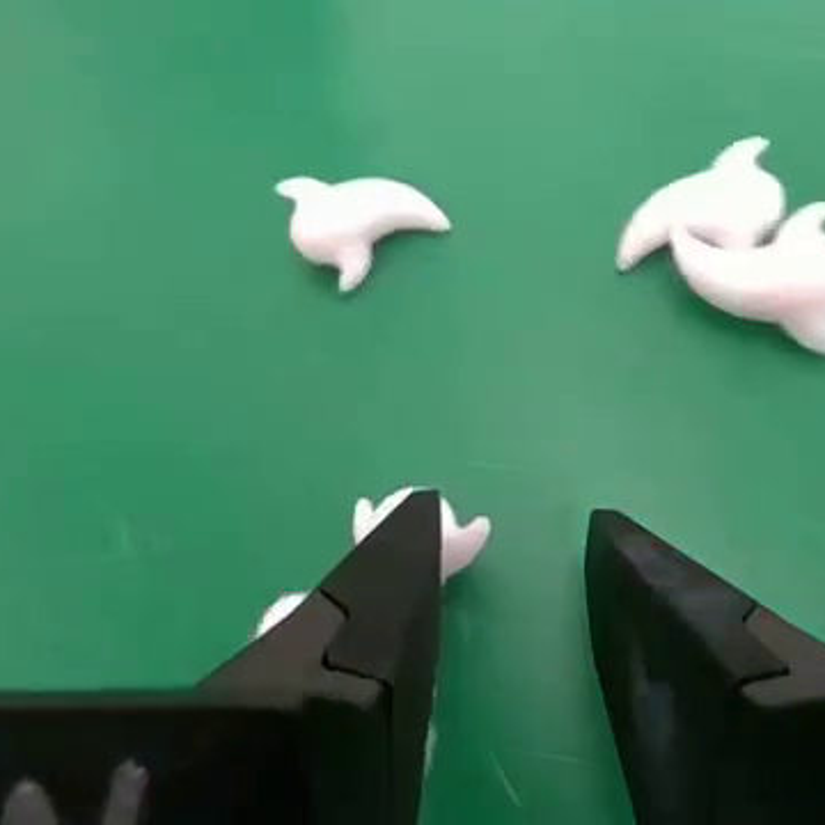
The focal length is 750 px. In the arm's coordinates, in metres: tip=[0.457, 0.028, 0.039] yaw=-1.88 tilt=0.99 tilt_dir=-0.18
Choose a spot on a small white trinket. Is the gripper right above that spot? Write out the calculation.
Small white trinket: pixel (356, 209)
Where the gripper would land: (519, 567)
Error right in the image ≈ -0.027 m
Error up in the image ≈ 0.072 m
Image right, in the arm's axes = (cos(yaw), sin(yaw)) = (cos(-1.88), sin(-1.88)) = (-0.304, -0.953)
Image up, in the arm's axes = (-sin(yaw), cos(yaw)) = (0.953, -0.304)
Move = error right · image right + error up · image up = -0.027 · (-0.304, -0.953) + 0.072 · (0.953, -0.304) = (0.077, 0.004) m
Goal = tip + move = (0.457, 0.028) + (0.077, 0.004) = (0.534, 0.032) m
Length of the move = √(0.077² + 0.004²) = 0.077 m
Lined up (within 0.02 m)? 0.077 ≥ 0.02, so no
